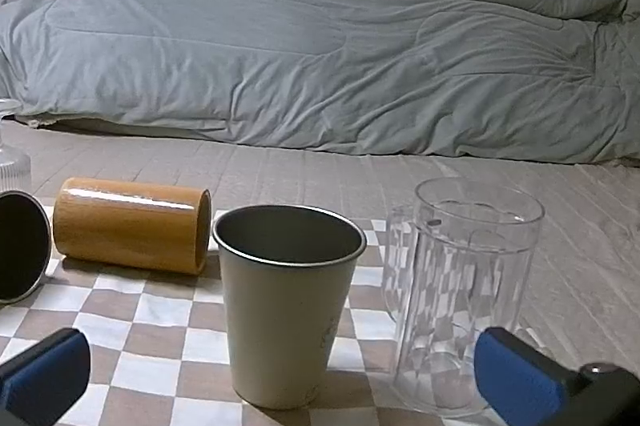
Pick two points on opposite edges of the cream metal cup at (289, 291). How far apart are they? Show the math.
Physical span ≈ 12.3 cm
Edges: (289, 205), (289, 411)
Apparent span = 411 - 205 = 206 px
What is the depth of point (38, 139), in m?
1.04
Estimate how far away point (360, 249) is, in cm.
31.1
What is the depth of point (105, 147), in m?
1.05
